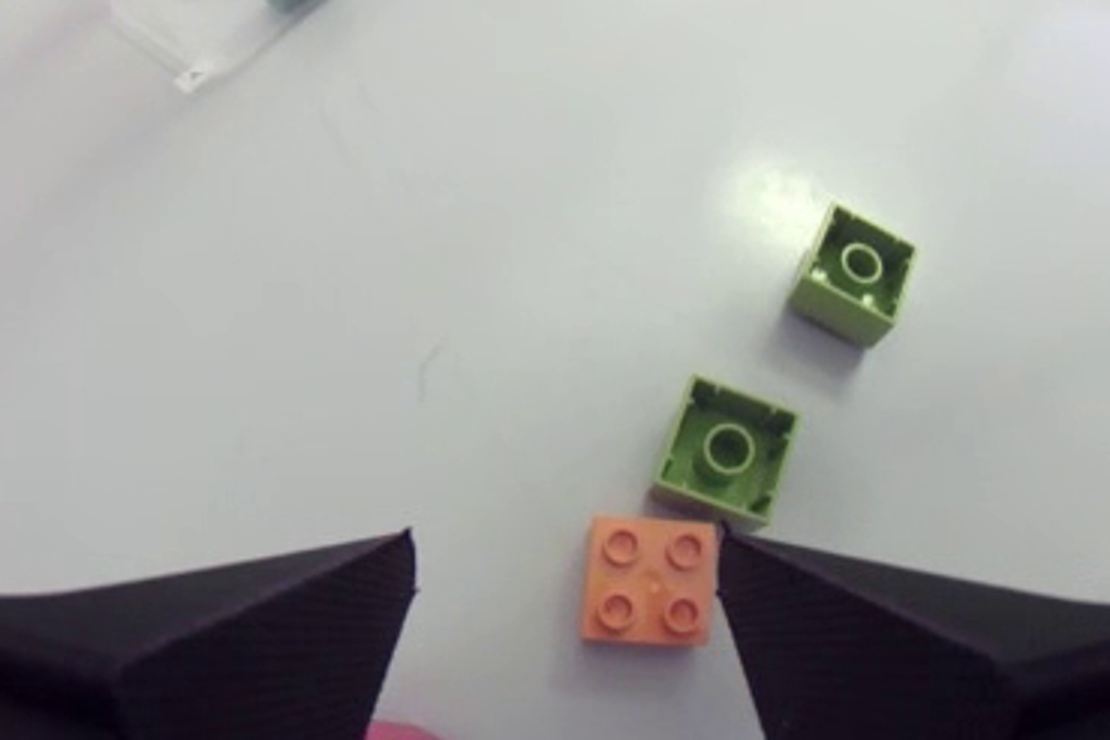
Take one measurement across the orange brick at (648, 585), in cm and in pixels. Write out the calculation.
Real span ≈ 3.2 cm
Edge pixels: (646, 646), (652, 519)
Span in pixels = sqrt((652 - 646)^2 + (646 - 519)^2) = 127 px
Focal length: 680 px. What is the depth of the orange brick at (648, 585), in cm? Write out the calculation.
Distance from the camera = focal length * real span / span in pixels = 680 * 3.2 / 127 = 17.1 cm
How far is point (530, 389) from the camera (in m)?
0.201
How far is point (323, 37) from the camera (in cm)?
25.9
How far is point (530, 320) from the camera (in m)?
0.208
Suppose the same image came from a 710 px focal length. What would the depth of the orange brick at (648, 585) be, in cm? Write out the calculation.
Distance from the camera = focal length * real span / span in pixels = 710 * 3.2 / 127 = 17.9 cm
